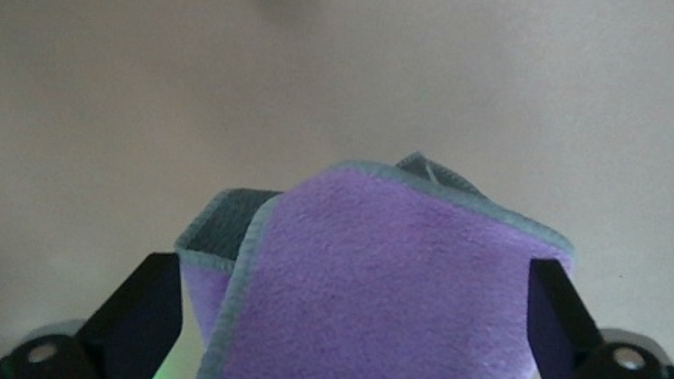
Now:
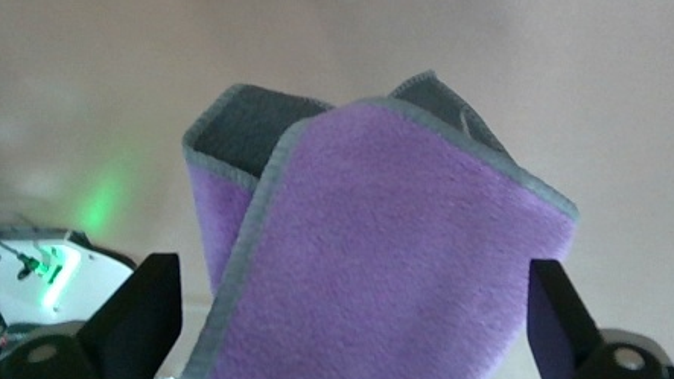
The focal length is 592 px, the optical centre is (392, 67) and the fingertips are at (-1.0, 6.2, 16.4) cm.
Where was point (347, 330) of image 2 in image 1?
out of view
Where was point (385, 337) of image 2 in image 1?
out of view
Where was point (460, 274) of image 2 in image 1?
[450, 316]
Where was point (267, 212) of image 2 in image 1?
[246, 283]
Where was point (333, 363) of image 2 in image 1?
out of view
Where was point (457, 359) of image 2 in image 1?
out of view
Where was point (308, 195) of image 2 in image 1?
[285, 261]
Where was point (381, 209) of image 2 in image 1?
[357, 262]
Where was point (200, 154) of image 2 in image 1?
[190, 252]
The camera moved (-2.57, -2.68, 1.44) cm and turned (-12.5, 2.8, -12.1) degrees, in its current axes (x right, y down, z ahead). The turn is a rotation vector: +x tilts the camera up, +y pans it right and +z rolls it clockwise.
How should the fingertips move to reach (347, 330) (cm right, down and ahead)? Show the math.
In image 1: out of view, so can't triangulate
Depth ≈ 17.5 cm
Right of the camera = (x - centre x) * depth / focal length = (347 - 392) * 17.5 / 592 = -1.3 cm
Down from the camera = (y - centre y) * depth / focal length = (330 - 67) * 17.5 / 592 = 7.8 cm
Offset = (right, down, depth) - fingertips = (-1.3, 7.8, 17.5) - (-1.0, 6.2, 16.4) = (-0.3, 1.6, 1.1) cm
Would closing now pinch that exact spot? maybe
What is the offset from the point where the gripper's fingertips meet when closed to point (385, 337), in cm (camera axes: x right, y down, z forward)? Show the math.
In image 1: out of view, so can't triangulate
Depth ≈ 17.8 cm
Right of the camera = (x - centre x) * depth / focal length = (385 - 392) * 17.8 / 592 = -0.2 cm
Down from the camera = (y - centre y) * depth / focal length = (337 - 67) * 17.8 / 592 = 8.1 cm
Offset = (right, down, depth) - fingertips = (-0.2, 8.1, 17.8) - (-1.0, 6.2, 16.4) = (0.8, 1.9, 1.4) cm
Would closing now pinch that exact spot? no
